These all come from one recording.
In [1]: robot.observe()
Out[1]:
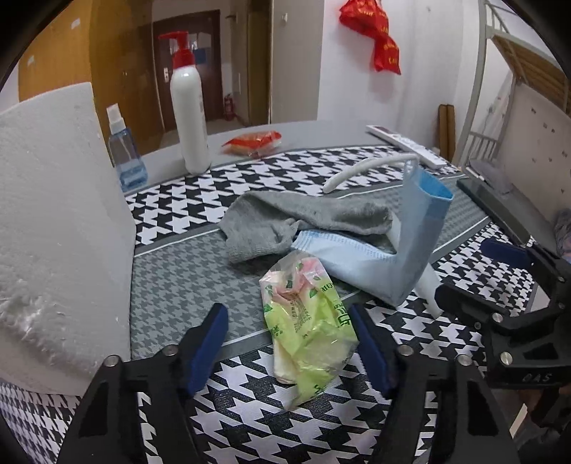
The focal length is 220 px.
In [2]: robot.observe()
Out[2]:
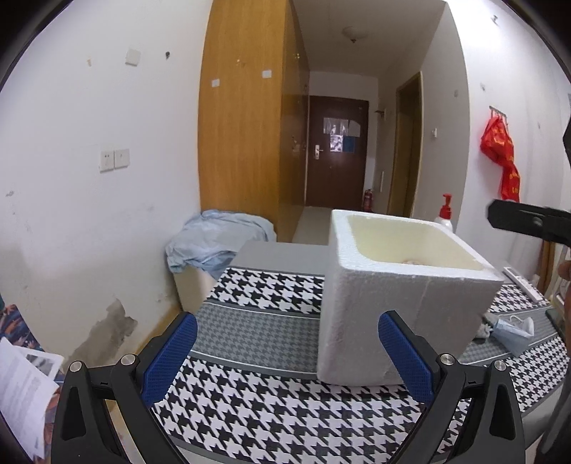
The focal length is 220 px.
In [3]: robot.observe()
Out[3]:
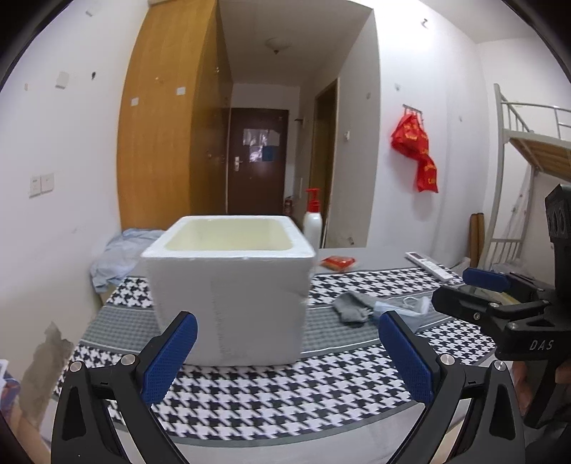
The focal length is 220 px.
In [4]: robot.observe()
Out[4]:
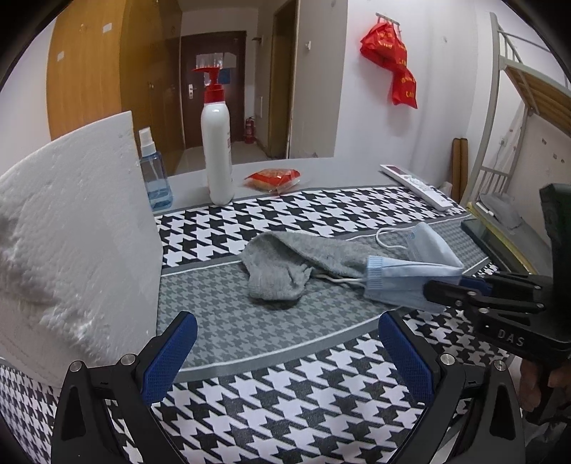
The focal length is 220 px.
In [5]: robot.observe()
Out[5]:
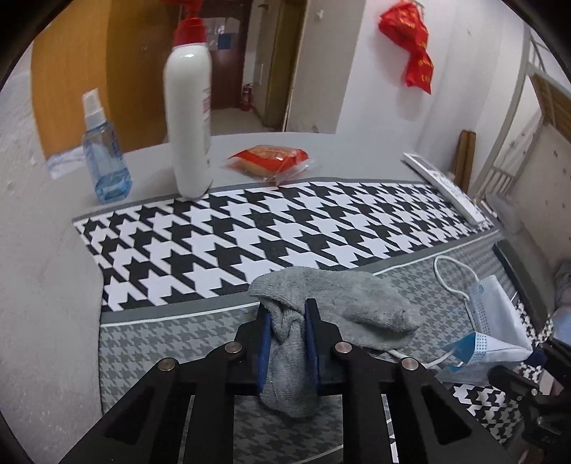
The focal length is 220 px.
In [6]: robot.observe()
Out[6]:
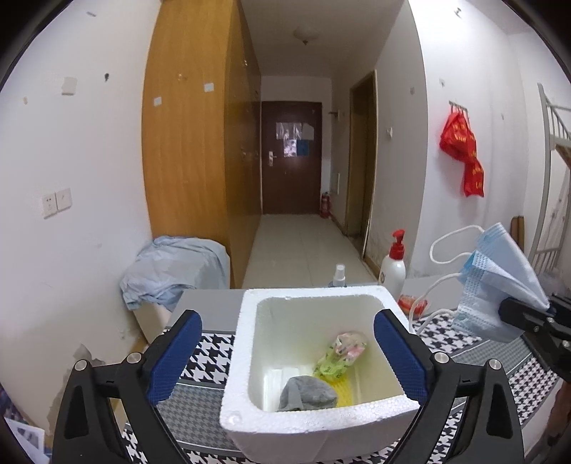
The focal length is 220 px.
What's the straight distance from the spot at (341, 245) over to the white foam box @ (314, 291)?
approx. 251cm
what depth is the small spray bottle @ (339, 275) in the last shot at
approx. 40cm
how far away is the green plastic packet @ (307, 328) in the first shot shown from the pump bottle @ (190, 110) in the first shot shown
approx. 25cm
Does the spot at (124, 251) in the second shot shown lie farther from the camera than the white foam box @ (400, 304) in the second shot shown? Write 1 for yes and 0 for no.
1
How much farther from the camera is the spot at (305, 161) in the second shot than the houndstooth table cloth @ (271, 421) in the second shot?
approx. 334cm
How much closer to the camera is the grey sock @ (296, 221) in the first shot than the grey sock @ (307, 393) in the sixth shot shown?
5cm
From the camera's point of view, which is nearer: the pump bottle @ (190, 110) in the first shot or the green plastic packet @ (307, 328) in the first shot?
the green plastic packet
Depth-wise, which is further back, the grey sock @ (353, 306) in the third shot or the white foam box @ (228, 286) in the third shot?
the grey sock
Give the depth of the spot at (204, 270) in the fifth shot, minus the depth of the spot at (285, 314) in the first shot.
3cm
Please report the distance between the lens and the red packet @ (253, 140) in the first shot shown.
approx. 29cm
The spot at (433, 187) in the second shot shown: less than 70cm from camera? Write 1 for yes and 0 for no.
0
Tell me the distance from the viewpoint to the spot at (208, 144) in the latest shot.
approx. 116cm
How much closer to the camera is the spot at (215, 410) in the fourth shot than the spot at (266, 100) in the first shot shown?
212cm
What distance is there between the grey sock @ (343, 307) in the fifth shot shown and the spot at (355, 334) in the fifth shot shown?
approx. 2cm
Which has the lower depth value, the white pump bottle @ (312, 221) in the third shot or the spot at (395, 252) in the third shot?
the white pump bottle @ (312, 221) in the third shot
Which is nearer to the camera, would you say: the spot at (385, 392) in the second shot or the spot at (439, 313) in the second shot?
the spot at (439, 313) in the second shot
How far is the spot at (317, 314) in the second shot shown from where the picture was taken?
approx. 34cm
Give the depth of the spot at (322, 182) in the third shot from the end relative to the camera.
approx. 38cm
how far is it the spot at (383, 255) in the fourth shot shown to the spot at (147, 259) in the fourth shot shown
approx. 24cm
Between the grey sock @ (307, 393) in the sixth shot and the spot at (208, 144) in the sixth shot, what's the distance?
approx. 133cm
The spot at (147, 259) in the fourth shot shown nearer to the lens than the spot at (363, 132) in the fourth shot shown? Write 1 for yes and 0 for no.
1
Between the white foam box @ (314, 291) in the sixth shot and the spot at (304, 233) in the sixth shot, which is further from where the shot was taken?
the spot at (304, 233) in the sixth shot
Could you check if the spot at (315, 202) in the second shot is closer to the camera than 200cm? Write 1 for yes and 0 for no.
0
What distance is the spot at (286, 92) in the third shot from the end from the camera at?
approx. 218cm
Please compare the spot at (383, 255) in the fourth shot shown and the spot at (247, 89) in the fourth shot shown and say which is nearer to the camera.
the spot at (383, 255) in the fourth shot shown
